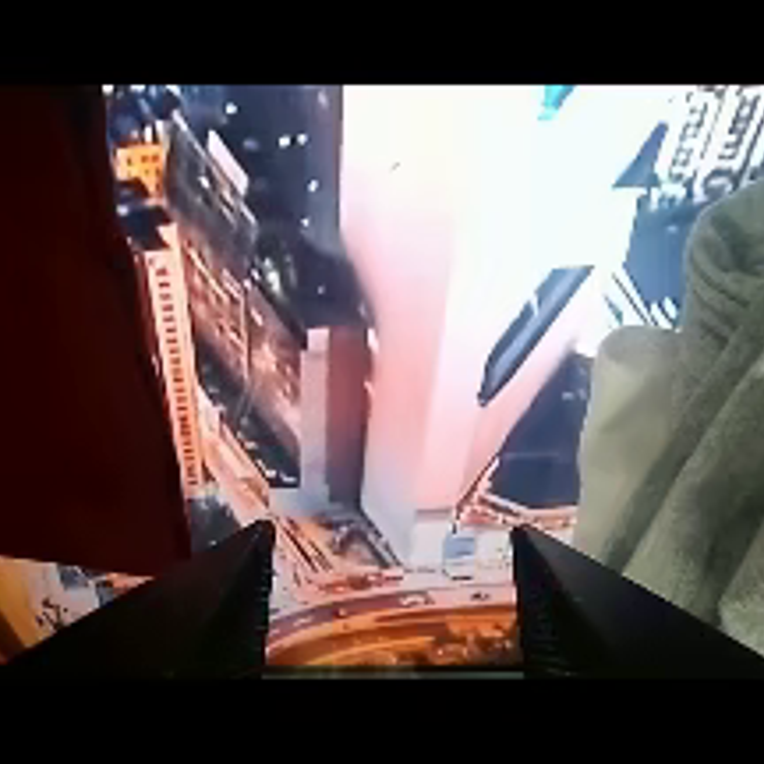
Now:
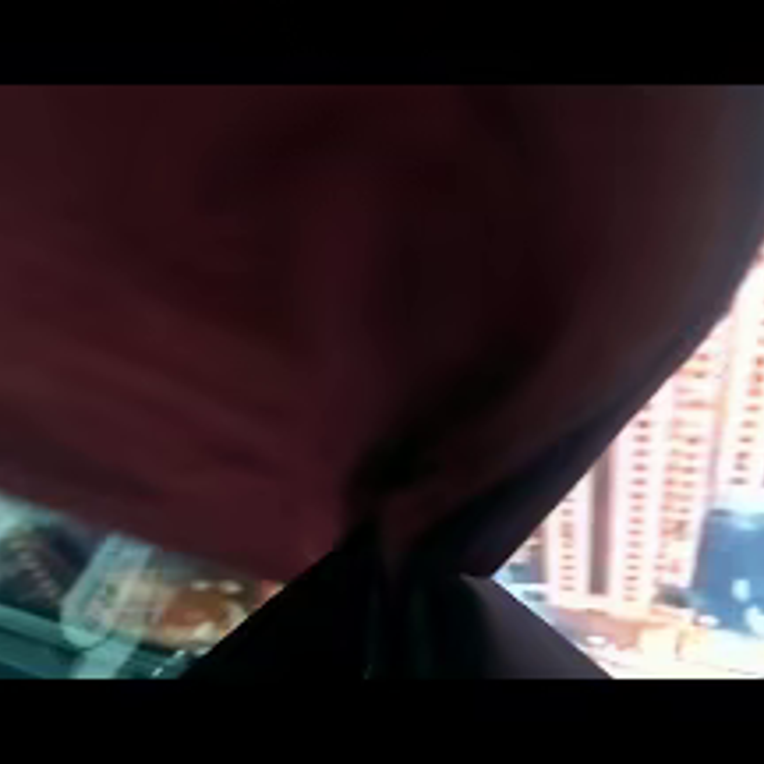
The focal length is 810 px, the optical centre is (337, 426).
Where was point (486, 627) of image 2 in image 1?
on the gripper
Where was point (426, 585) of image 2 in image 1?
on the gripper
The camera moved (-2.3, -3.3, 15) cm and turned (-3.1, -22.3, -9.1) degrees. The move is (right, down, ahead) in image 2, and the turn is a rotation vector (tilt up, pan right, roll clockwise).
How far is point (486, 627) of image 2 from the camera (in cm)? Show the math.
Match in image 1: it moves with the camera, so can't triangulate
Depth by eye ≈ 11.2 cm
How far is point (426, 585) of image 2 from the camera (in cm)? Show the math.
Match in image 1: it moves with the camera, so can't triangulate
Depth by eye ≈ 13.0 cm
